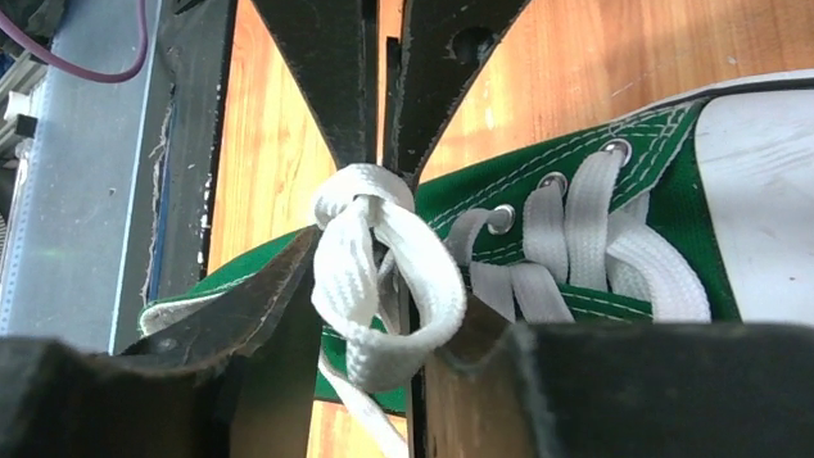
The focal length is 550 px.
[request] how far left or right do the fingers have to go to be in line with the white shoelace at (x=586, y=237)
Use a full sentence.
[reply] The sideways correction needed to align the end effector with the white shoelace at (x=586, y=237) is 5 centimeters to the right.
[request] What lateral offset do the fingertips have to make up to be aligned with the sneaker at (x=729, y=207)? Use a full sentence.
[reply] In the left-right direction, the sneaker at (x=729, y=207) is displaced from the claw by 8 centimeters to the right.
